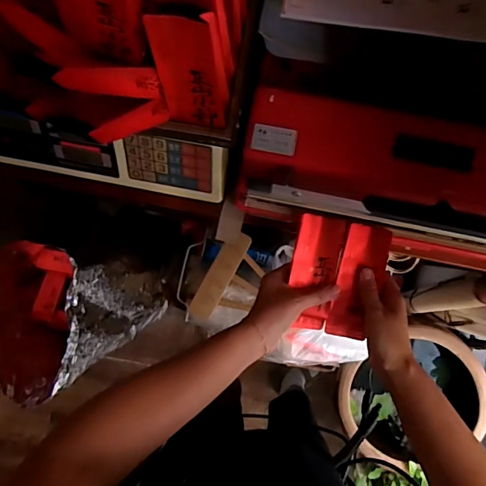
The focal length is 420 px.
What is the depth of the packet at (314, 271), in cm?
49.8
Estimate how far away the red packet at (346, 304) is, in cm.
49.8
